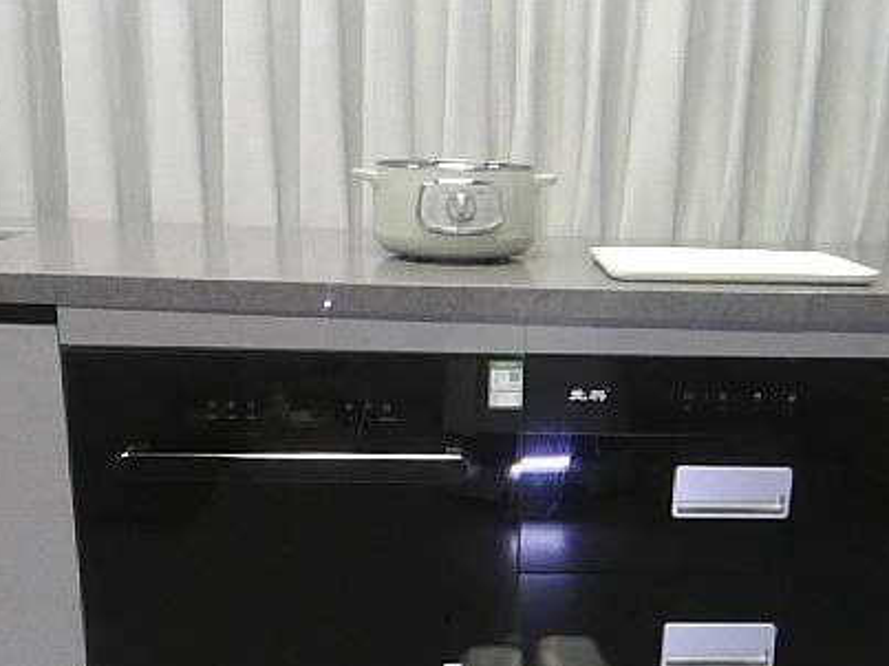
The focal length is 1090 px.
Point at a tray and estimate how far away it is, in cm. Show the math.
Pixel: (735, 263)
Opposite edges: (594, 263), (872, 268)
Size in pixels = √((872 − 594)² + (268 − 263)²) = 278 px
Real size ≈ 39.1 cm
Depth = focal length × real size ÷ size in pixels = 1090 × 39.1 ÷ 278 = 153.3 cm
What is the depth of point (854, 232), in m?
2.021
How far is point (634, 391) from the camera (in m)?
1.442
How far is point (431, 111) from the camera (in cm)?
194.1
